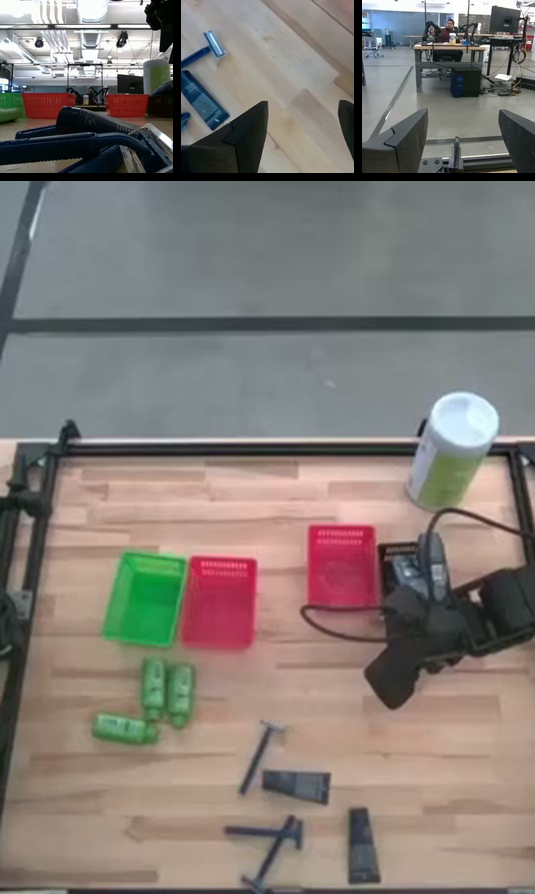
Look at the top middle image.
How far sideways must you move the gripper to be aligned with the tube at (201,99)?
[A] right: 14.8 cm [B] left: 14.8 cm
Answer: [B] left: 14.8 cm
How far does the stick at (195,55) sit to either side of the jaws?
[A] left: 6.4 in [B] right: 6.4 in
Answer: [A] left: 6.4 in
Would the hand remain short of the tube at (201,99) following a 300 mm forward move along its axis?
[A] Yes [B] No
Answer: [B] No
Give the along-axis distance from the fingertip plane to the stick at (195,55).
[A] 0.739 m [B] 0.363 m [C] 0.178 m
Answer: [C] 0.178 m
